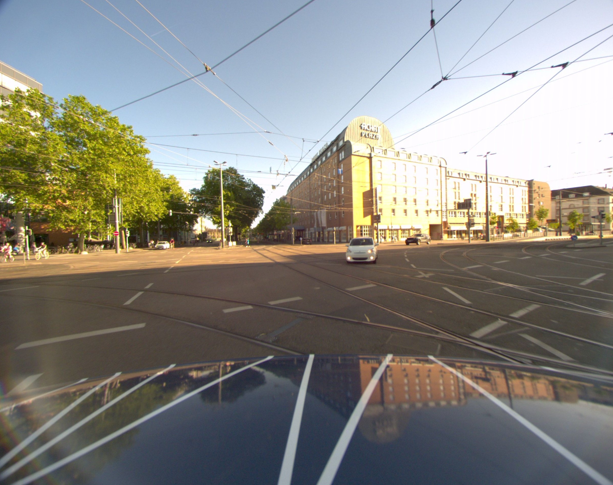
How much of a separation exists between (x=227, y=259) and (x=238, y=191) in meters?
43.1

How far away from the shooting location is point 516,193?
76754mm

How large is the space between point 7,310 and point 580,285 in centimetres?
1580

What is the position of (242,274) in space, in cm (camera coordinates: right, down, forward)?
(-290, 147, 1071)

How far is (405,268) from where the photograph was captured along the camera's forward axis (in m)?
11.1

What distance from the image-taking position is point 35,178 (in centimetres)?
2900

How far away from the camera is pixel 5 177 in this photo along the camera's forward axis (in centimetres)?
2521

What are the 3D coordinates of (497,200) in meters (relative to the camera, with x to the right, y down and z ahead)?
(61.20, -13.45, 72.16)

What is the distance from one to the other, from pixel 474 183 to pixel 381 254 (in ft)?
217

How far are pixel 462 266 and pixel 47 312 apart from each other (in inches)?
613

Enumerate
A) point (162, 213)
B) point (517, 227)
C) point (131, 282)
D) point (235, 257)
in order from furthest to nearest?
point (517, 227) > point (162, 213) > point (235, 257) > point (131, 282)

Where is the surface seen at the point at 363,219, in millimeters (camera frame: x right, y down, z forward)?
(12865, -5063, 51384)

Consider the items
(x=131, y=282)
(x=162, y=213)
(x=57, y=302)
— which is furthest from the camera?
(x=162, y=213)

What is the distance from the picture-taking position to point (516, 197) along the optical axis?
76.7 m

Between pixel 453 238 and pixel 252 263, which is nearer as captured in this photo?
pixel 252 263

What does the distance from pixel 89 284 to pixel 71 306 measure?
12.9 feet

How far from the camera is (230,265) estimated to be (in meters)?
14.6

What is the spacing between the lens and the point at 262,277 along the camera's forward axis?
10.0 m

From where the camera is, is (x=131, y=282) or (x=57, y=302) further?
(x=131, y=282)

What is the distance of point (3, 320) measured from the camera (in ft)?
17.5

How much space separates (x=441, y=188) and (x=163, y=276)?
2693 inches

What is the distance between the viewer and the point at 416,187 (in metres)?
57.8
